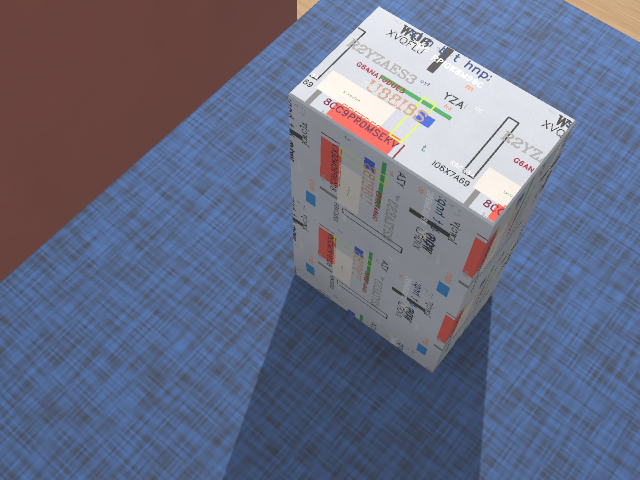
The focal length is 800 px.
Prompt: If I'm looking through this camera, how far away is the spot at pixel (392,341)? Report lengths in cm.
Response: Depth: 43.5 cm.

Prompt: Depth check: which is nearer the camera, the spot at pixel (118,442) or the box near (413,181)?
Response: The closer one is the box near (413,181).

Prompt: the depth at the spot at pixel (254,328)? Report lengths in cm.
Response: 44.2 cm, roughly.

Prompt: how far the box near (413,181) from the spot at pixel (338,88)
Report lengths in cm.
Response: Roughly 5.0 cm in a straight line.

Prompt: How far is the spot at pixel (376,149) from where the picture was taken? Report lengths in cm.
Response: Estimated at 30.4 cm.

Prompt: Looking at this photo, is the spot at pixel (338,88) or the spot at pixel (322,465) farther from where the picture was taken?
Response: I'd go with the spot at pixel (322,465).

